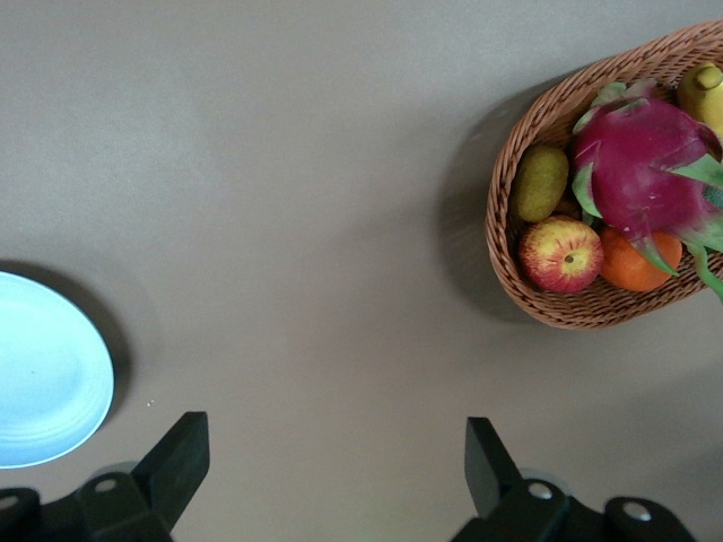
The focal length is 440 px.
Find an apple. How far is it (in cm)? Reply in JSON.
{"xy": [560, 254], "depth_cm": 38.3}
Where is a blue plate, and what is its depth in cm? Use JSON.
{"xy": [57, 367], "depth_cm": 41.5}
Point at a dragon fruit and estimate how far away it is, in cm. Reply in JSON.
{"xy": [649, 177], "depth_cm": 34.3}
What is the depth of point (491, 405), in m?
0.519
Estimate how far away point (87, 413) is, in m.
0.423
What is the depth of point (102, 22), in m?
0.347
